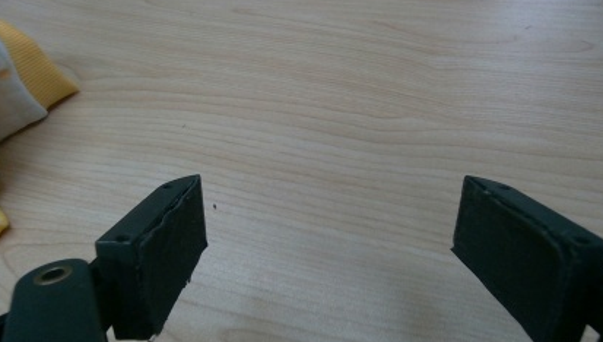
Question: Find the distance between the spot at (545, 107) and the camera. Give it in mm. A rough figure will do.
Answer: ~172 millimeters

Question: which of the spot at (21, 180) and the spot at (540, 284) does the camera see from farther away
Answer: the spot at (21, 180)

Question: For this image, determine the depth of the spot at (548, 272). Give it in mm. A rough figure will do.
Answer: ~64 millimeters

Question: The spot at (210, 252) to the spot at (140, 240), how far, in mm? A rough figure will do.
Answer: ~79 millimeters

Question: How far would I have to move to get from the spot at (545, 107) to the spot at (21, 180) in a straight line, in mm? A rough figure will do.
Answer: ~291 millimeters

